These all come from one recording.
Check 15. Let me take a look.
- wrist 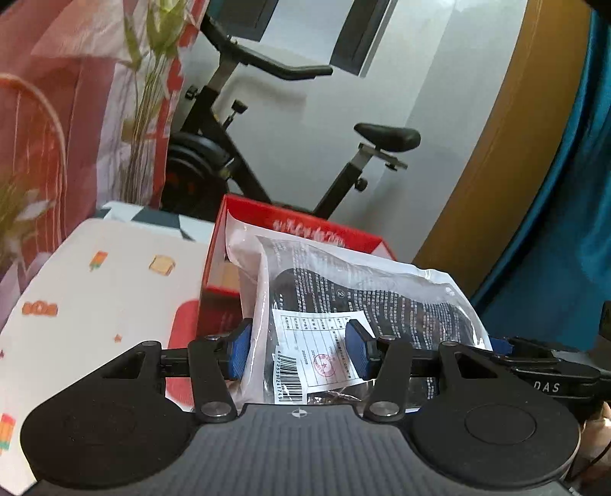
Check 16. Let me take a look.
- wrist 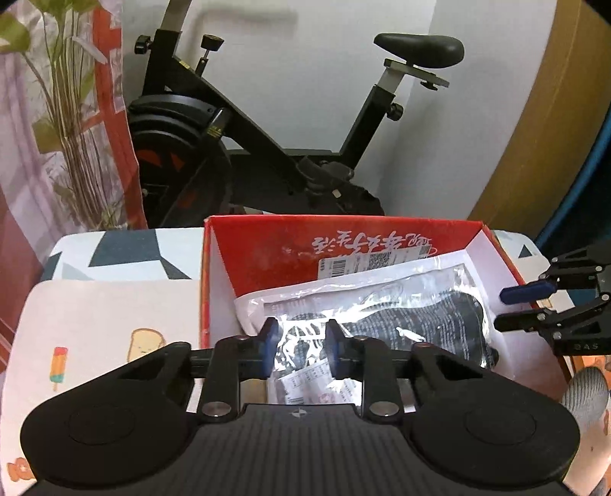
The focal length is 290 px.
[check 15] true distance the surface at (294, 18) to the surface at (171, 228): 1143 millimeters
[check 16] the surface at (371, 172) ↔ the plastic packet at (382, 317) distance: 1047 millimeters
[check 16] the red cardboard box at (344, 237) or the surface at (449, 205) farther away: the surface at (449, 205)
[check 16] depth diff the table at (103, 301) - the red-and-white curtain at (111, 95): -126 millimeters
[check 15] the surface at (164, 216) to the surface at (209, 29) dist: 589 millimeters
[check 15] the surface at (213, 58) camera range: 904 millimeters
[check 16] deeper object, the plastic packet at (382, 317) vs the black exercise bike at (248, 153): the black exercise bike
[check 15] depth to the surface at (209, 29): 611 millimeters
